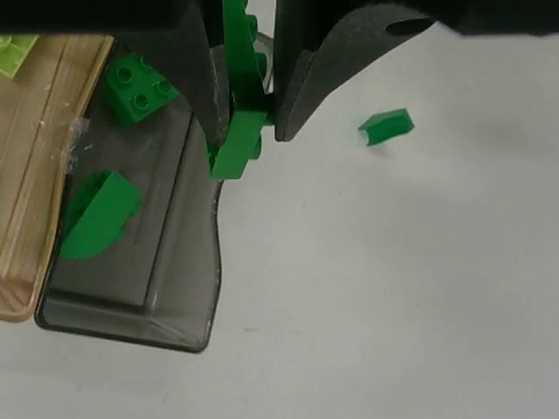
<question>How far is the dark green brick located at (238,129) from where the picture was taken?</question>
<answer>The dark green brick located at (238,129) sits 13.7 centimetres from the camera.</answer>
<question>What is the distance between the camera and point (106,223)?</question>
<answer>Point (106,223) has a depth from the camera of 24.8 centimetres.</answer>
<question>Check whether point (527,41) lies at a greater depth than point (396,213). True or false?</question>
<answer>True</answer>
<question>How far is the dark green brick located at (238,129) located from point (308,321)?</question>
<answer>The real-world distance between the dark green brick located at (238,129) and point (308,321) is approximately 24.6 centimetres.</answer>
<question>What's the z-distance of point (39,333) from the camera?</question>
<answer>The z-distance from the camera to point (39,333) is 26.2 centimetres.</answer>
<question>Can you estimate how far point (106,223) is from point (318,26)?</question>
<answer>The distance of point (318,26) from point (106,223) is about 19.8 centimetres.</answer>
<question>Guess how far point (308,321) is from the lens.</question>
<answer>Seen from the camera, point (308,321) lies at a depth of 36.1 centimetres.</answer>
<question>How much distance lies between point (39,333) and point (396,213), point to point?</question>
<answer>The distance separating point (39,333) and point (396,213) is roughly 26.3 centimetres.</answer>
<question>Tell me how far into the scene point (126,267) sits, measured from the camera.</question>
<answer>The distance from the camera to point (126,267) is 28.7 centimetres.</answer>
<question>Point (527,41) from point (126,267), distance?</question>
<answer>The actual distance between point (527,41) and point (126,267) is close to 42.8 centimetres.</answer>
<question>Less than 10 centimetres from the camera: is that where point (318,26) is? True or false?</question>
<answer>True</answer>
